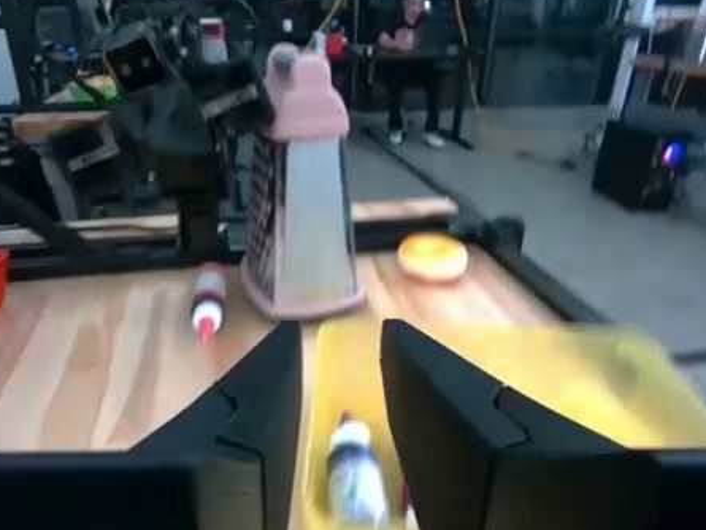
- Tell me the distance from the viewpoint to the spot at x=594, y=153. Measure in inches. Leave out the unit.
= 161.0
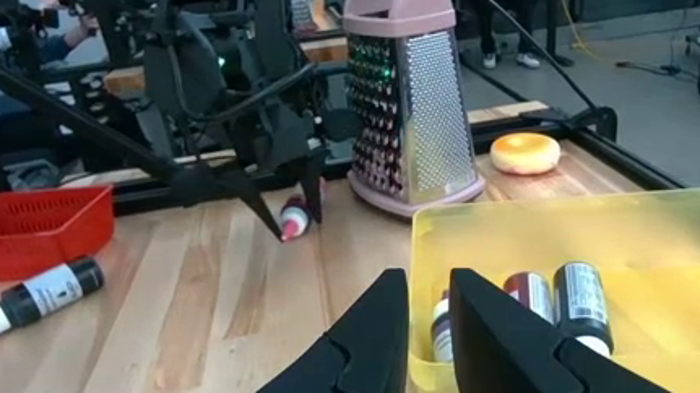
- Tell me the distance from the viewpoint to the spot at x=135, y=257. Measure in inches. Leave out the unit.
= 22.7
